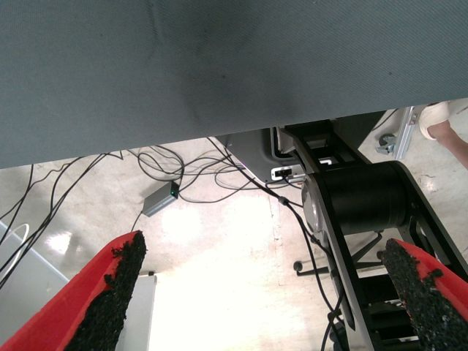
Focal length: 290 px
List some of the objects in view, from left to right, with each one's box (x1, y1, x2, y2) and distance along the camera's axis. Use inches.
gray fabric panel: [0, 0, 468, 167]; 6.4 in
black metal frame: [282, 121, 468, 350]; 18.6 in
black cylindrical motor: [322, 162, 407, 235]; 18.6 in

